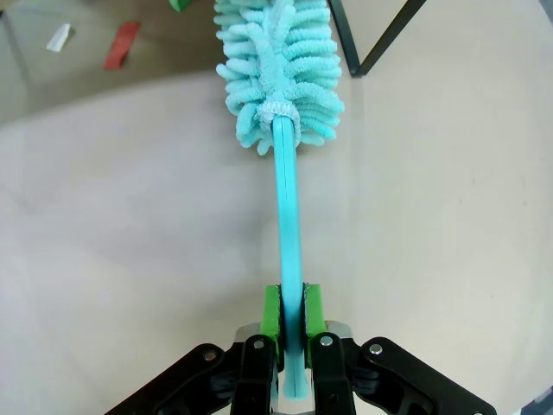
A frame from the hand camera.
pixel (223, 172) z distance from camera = 0.23 metres
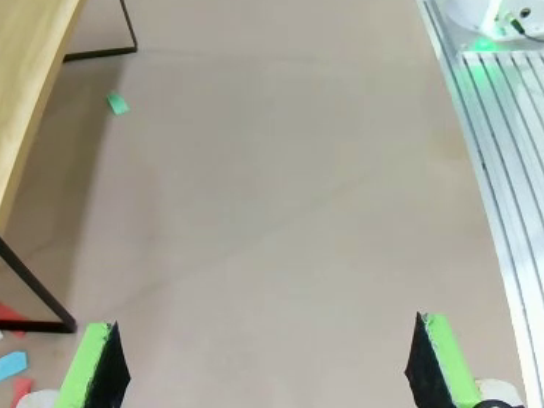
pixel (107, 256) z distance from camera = 0.51 metres
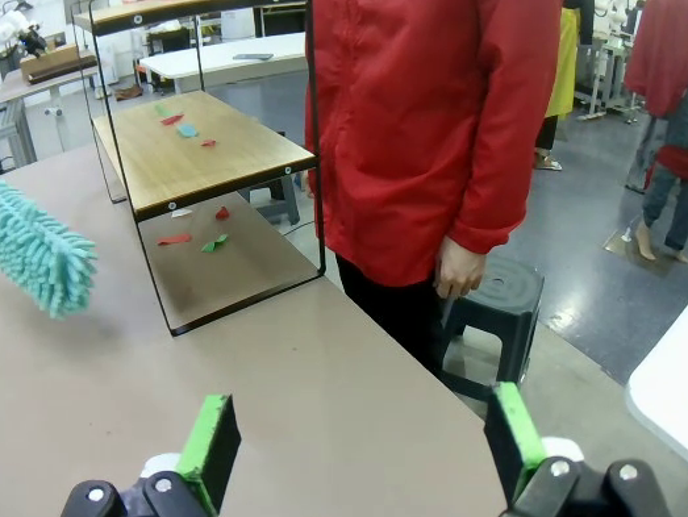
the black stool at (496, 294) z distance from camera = 1.23 metres
